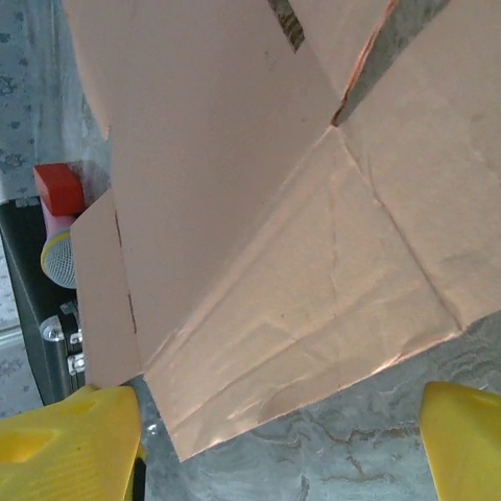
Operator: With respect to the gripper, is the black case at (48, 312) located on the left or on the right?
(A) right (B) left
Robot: B
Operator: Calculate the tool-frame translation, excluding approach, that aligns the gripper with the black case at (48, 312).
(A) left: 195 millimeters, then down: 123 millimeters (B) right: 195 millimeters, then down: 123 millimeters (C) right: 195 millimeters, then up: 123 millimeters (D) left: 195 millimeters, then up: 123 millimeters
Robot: A
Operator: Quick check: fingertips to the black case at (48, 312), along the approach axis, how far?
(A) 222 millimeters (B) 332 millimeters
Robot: A
